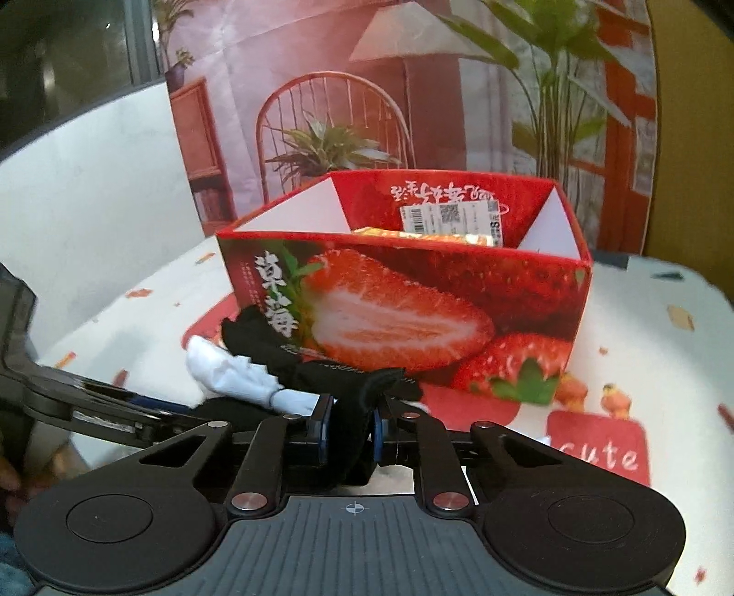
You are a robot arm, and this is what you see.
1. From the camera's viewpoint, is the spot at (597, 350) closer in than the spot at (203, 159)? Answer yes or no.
Yes.
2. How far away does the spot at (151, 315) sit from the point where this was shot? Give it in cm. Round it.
47cm.
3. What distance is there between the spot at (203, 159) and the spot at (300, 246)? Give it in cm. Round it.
91cm.
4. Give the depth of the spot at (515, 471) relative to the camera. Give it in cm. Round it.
6cm.
